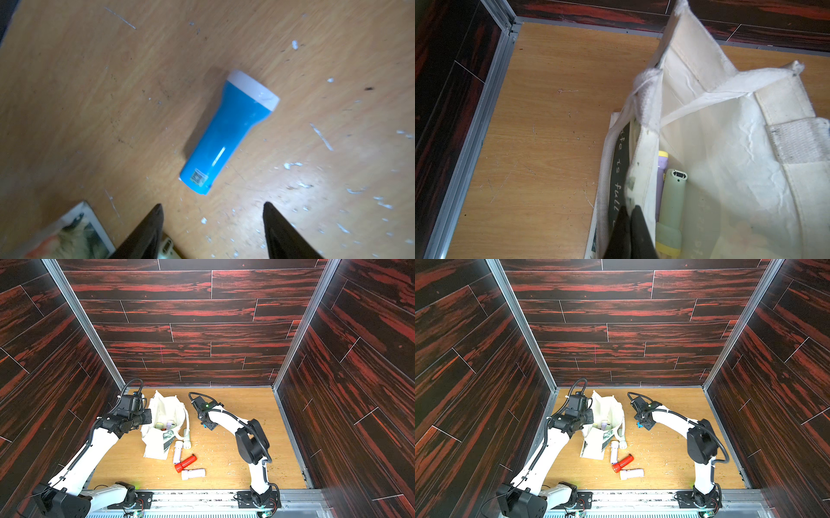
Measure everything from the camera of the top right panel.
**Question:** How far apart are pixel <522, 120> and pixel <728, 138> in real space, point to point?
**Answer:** approx. 40.0 cm

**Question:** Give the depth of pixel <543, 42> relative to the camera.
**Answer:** approx. 40.4 cm

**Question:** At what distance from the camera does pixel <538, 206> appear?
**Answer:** approx. 29.1 cm

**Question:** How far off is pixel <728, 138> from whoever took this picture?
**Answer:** approx. 17.1 cm

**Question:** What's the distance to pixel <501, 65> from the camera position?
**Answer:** approx. 39.3 cm

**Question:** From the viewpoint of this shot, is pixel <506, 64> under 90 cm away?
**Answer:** yes

